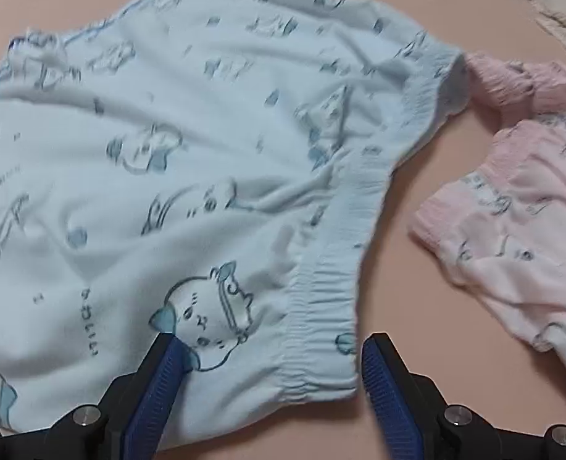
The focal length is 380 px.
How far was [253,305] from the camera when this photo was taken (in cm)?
13.0

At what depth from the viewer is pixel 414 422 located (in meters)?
0.074

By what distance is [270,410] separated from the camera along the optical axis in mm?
115

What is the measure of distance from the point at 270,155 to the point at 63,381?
5.60 inches

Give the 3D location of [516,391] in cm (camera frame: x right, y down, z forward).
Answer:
(10.1, 6.8, 13.1)

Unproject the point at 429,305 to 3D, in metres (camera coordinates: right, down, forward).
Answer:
(0.064, 0.032, 0.155)

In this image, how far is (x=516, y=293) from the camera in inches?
5.67

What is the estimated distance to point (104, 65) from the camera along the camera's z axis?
0.791 feet

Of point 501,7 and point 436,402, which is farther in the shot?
point 501,7

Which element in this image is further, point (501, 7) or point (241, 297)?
point (501, 7)

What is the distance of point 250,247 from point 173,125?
0.105 metres

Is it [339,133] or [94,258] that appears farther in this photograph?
[339,133]

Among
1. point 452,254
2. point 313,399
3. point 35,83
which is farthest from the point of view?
point 35,83

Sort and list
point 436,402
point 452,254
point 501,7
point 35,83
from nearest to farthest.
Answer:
point 436,402 → point 452,254 → point 35,83 → point 501,7

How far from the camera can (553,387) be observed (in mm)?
130

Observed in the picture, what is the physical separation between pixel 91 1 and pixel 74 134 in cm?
34.9

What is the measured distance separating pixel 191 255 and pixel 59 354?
6.4cm

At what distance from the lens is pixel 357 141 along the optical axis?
0.196 metres

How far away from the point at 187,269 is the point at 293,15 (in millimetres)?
276

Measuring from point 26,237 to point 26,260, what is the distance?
1.2 centimetres

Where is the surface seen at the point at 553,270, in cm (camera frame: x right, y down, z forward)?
(11.7, 1.7, 13.5)

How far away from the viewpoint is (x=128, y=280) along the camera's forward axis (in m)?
0.131

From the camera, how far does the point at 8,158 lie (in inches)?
7.33
